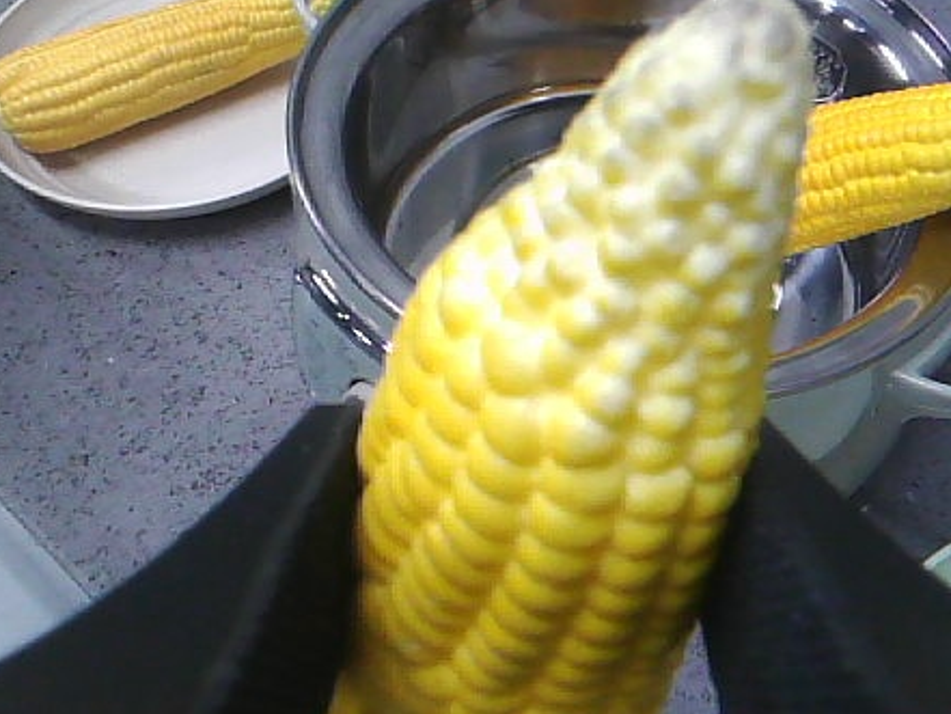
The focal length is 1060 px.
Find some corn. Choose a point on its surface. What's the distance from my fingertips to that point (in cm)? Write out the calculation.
Where the fingertips would meet: pixel (542, 482), depth ≈ 12.0 cm
Corn: pixel (555, 445), depth ≈ 9.5 cm
Ahead = object depth - fingertip depth = 9.5 - 12.0 = -2.5 cm
Right of the fingertips ≈ 0.1 cm
Down from the fingertips ≈ -1.0 cm
Total distance = sqrt(ahead^2 + right^2 + down^2) = sqrt((-2.5)^2 + 0.1^2 + (-1.0)^2) = 2.7 cm
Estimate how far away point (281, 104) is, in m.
0.538
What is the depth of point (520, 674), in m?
0.102
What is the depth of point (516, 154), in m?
0.466
